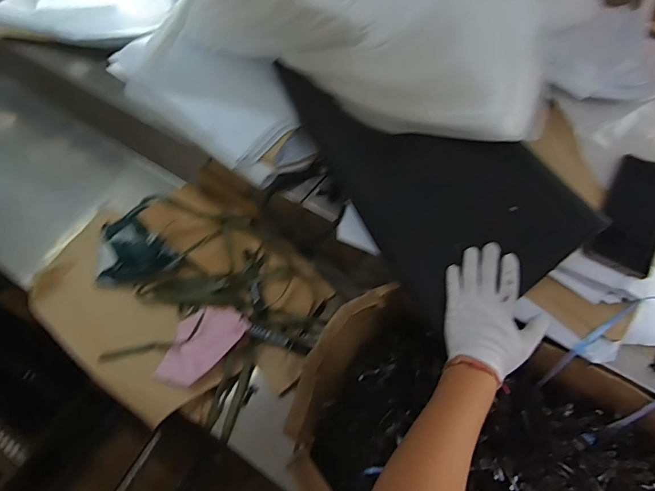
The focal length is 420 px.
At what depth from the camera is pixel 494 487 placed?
45.1 centimetres

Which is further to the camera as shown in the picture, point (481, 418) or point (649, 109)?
point (649, 109)

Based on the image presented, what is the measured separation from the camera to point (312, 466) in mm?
465

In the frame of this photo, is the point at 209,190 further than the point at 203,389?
Yes

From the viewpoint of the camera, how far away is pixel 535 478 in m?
0.457

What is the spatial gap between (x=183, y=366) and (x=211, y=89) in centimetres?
41.0

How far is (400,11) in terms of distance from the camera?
0.554m

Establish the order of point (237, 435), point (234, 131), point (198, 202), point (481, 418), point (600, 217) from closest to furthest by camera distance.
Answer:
1. point (481, 418)
2. point (600, 217)
3. point (237, 435)
4. point (234, 131)
5. point (198, 202)

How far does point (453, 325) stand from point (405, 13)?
0.406 m

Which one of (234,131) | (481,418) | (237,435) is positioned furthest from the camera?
(234,131)

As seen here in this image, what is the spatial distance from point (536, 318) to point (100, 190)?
1328 millimetres

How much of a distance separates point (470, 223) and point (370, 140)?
0.631ft

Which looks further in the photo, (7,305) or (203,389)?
(7,305)

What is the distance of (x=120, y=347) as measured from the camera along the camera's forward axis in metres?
0.634

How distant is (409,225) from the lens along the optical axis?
1.841ft

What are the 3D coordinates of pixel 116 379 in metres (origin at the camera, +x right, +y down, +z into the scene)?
(-0.293, 0.187, 0.610)

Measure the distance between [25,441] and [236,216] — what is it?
1.468ft

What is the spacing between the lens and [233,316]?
2.084 ft

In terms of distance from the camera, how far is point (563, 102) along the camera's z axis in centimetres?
54.3

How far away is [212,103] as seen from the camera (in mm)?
651

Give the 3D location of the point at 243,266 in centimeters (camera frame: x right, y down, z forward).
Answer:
(-13.4, 3.4, 69.3)

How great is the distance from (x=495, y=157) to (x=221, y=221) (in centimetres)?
44.7

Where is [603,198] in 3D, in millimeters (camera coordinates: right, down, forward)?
(354, -60, 523)
